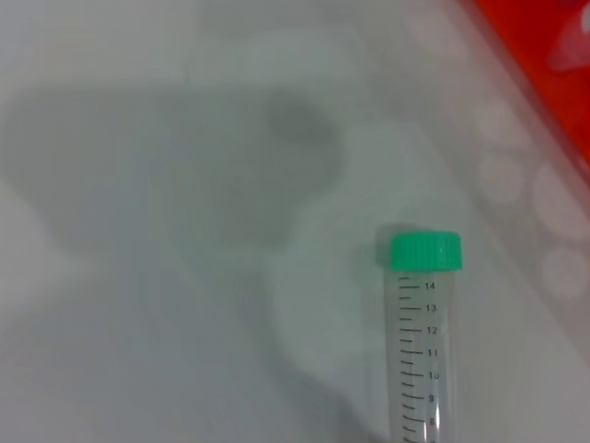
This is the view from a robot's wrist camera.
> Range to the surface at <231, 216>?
It's 7.5 inches away.
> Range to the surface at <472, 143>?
It's 8.1 inches away.
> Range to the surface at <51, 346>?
It's 6.9 inches away.
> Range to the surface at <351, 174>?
It's 7.8 inches away.
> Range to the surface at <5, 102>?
It's 7.2 inches away.
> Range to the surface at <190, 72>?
It's 7.6 inches away.
